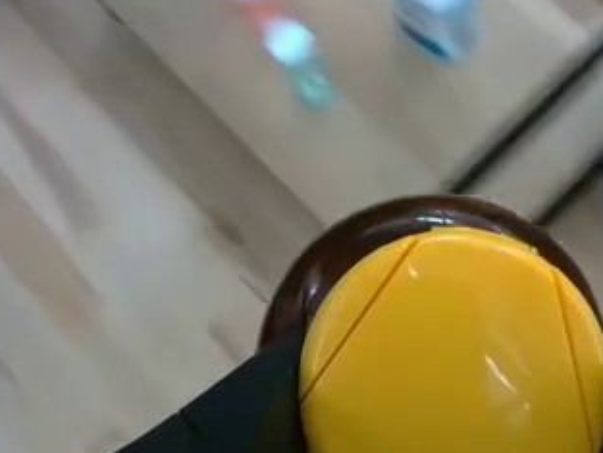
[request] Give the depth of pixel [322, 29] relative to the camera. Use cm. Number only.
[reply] 46.8
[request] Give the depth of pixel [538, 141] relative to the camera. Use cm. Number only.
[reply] 38.6
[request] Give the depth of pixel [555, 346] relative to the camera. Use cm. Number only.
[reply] 8.6
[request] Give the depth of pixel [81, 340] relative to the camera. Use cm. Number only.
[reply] 49.8
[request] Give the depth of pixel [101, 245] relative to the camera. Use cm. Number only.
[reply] 52.1
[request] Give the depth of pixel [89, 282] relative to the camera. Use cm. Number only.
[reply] 51.4
